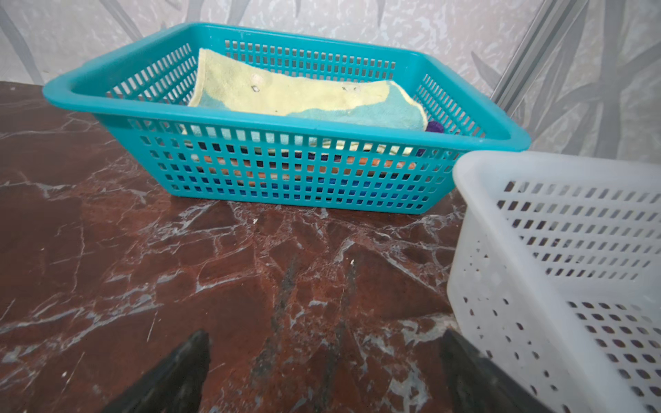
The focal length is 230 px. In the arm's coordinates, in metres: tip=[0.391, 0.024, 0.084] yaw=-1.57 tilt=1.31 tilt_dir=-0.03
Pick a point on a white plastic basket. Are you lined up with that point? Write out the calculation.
White plastic basket: at (558, 267)
Where the gripper would land if it went straight down: (308, 390)
Gap right in the picture: about 0.205 m
Gap up in the picture: about 0.074 m
Picture right, in the arm's axes = (cos(yaw), sin(yaw)) = (cos(-1.57), sin(-1.57)) = (0.001, -1.000)
Picture up, in the arm's axes = (-sin(yaw), cos(yaw)) = (1.000, 0.001)
Move = gap right * picture right + gap up * picture up = 0.205 * (0.001, -1.000) + 0.074 * (1.000, 0.001) = (0.074, -0.205) m
New position = tip + move = (0.391, 0.024) + (0.074, -0.205) = (0.465, -0.181) m
Distance to move = sqrt(0.074^2 + (-0.205)^2) = 0.218 m
Lined up (within 0.02 m)? 0.218 >= 0.02, so no
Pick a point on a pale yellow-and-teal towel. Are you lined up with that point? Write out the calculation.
Pale yellow-and-teal towel: at (304, 96)
Where the gripper would land if it went straight down: (308, 390)
Gap right in the picture: about -0.019 m
Gap up in the picture: about 0.260 m
Picture right, in the arm's axes = (cos(yaw), sin(yaw)) = (cos(-1.57), sin(-1.57)) = (0.001, -1.000)
Picture up, in the arm's axes = (-sin(yaw), cos(yaw)) = (1.000, 0.001)
Move = gap right * picture right + gap up * picture up = -0.019 * (0.001, -1.000) + 0.260 * (1.000, 0.001) = (0.260, 0.019) m
New position = tip + move = (0.391, 0.024) + (0.260, 0.019) = (0.651, 0.043) m
Distance to move = sqrt(0.260^2 + 0.019^2) = 0.261 m
Lined up (within 0.02 m)? 0.261 >= 0.02, so no
